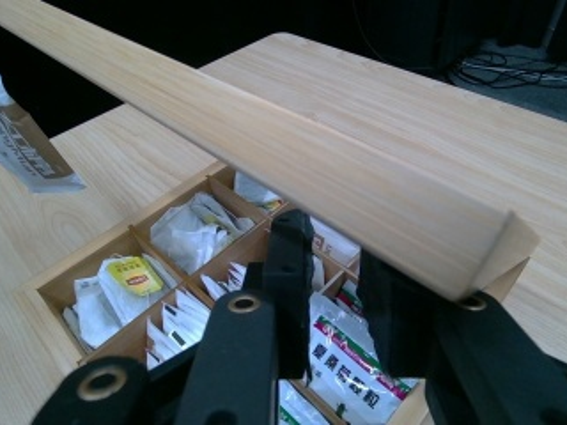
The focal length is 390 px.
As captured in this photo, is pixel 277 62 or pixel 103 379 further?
pixel 277 62

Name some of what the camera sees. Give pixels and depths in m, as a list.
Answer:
- white tea-bag sachet (16, 140): 0.202 m

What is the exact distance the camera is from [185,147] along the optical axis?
462 millimetres

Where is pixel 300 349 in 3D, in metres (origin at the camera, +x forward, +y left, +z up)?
(0.078, -0.004, -0.028)

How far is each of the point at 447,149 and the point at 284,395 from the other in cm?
32.8

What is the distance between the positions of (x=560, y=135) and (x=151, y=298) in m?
0.447

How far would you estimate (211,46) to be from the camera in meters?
1.253

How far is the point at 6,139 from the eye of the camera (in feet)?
0.668

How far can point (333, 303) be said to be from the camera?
0.692 ft

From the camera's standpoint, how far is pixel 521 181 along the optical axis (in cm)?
36.8

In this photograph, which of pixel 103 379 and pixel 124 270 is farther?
pixel 124 270

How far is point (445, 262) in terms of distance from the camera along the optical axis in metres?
0.062

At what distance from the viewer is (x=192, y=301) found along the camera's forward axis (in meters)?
0.225

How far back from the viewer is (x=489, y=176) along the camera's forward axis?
377mm

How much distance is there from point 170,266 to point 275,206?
8.9cm

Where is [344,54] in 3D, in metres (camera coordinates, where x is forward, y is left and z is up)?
(0.594, -0.096, 0.247)

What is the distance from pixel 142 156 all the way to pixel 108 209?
8.7 cm

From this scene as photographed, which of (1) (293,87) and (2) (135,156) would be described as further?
(1) (293,87)
